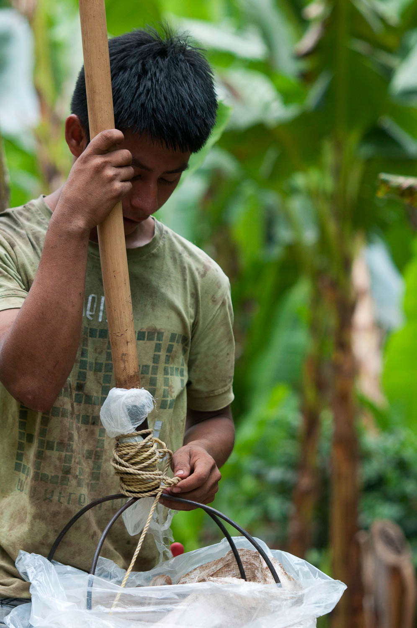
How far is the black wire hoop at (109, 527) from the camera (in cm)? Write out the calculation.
Edges: (47, 559), (247, 532)
Physical size ≈ 26.4 cm
Apparent size = √((247 - 47)² + (559 - 532)²) = 202 px
Focal length ≈ 1710 px
Depth = focal length · physical size / apparent size = 1710 · 26.4 / 202 = 223.5 cm
